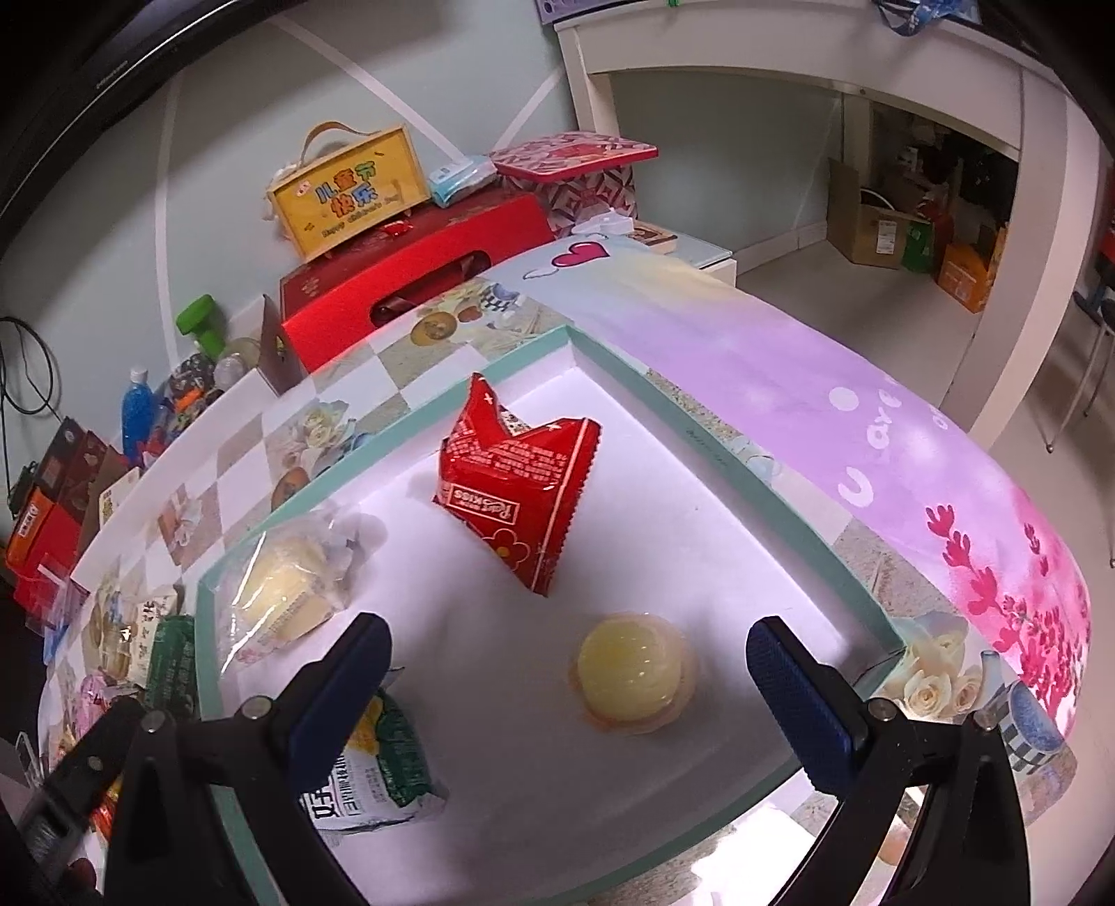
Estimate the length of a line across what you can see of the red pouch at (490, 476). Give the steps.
True span: about 5.8 cm
Endpoints: (438, 455), (575, 511)
Span in pixels = sqrt((575 - 438)^2 + (511 - 455)^2) = 148 px
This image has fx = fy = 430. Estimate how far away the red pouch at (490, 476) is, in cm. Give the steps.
Distance from the camera = focal length * true span / span in pixels = 430 * 5.8 / 148 = 16.9 cm
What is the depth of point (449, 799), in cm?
13.5
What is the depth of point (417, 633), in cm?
17.9
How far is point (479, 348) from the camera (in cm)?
29.1
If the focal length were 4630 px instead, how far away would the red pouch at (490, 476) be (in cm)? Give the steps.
Distance from the camera = focal length * true span / span in pixels = 4630 * 5.8 / 148 = 181.4 cm
